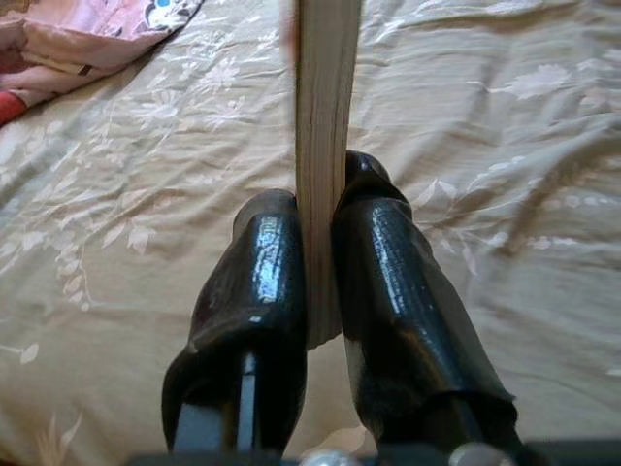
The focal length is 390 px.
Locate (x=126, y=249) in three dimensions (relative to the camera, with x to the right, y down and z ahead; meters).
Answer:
(-0.195, 0.021, 0.417)

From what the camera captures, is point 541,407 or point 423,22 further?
point 423,22

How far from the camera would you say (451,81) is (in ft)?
1.434

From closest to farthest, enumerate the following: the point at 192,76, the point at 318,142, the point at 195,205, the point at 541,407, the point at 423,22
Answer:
the point at 318,142 < the point at 541,407 < the point at 195,205 < the point at 423,22 < the point at 192,76

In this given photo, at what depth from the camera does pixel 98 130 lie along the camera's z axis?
1.901 ft

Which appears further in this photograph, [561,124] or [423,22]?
[423,22]

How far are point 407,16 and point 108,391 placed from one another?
22.62 inches

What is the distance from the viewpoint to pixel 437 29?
50.1 cm

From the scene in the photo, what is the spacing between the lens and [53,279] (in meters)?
0.420

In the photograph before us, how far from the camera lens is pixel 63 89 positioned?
663 millimetres

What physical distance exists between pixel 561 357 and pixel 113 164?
53.3 cm

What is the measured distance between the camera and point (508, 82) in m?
0.413

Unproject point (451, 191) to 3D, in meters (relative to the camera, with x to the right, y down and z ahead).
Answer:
(0.129, -0.033, 0.341)

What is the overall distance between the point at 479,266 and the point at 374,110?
22.6 centimetres

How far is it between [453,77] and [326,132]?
43.2 centimetres

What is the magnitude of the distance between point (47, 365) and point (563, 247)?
457 mm

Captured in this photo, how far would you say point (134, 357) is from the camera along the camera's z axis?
1.102 ft

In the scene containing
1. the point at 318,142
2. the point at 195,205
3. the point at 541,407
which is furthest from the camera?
the point at 195,205

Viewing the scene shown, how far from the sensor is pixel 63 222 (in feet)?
1.546

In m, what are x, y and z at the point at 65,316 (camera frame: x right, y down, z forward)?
(-0.242, 0.087, 0.386)

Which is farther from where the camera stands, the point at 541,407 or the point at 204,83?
the point at 204,83

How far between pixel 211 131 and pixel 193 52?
0.775 feet

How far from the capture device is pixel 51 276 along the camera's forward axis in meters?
0.423
